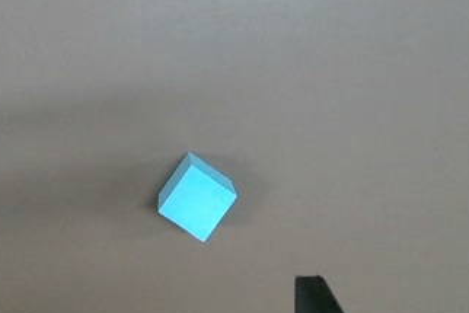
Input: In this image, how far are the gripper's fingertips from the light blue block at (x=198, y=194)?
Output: The fingertips are 424 mm from the light blue block at (x=198, y=194).
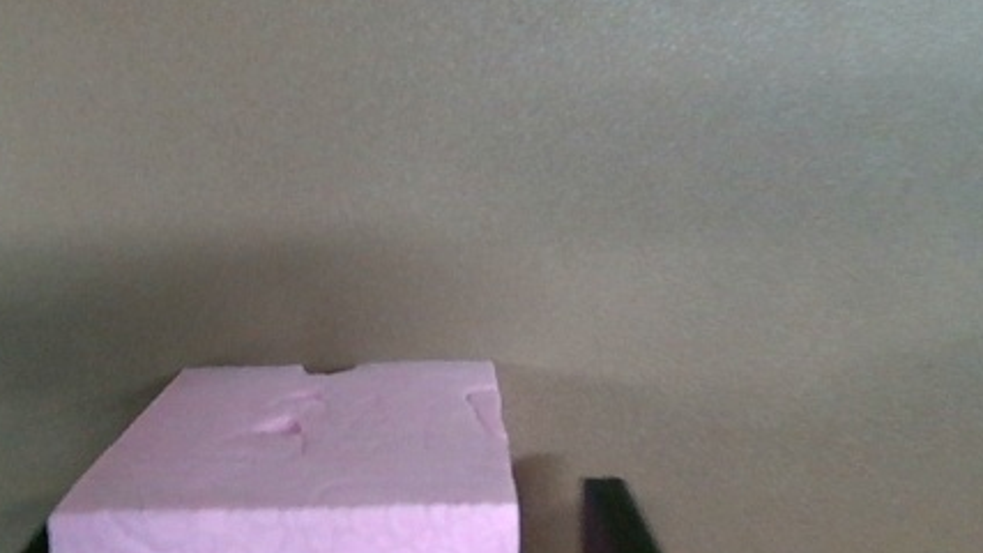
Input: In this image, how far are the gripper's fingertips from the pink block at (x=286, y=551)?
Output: The fingertips are 52 mm from the pink block at (x=286, y=551).
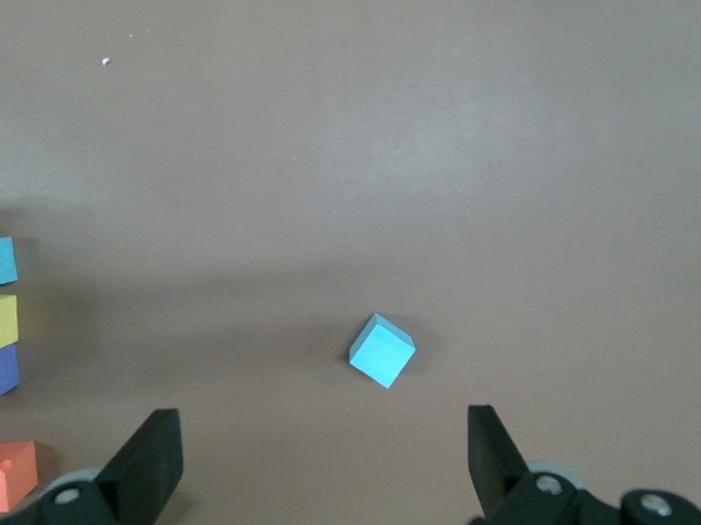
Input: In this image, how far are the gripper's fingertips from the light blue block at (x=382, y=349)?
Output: The fingertips are 444 mm from the light blue block at (x=382, y=349).
